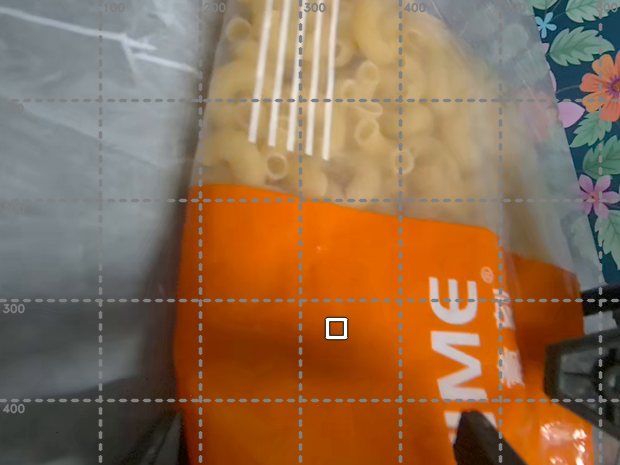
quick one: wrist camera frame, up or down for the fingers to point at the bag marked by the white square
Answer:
In the picture, up.
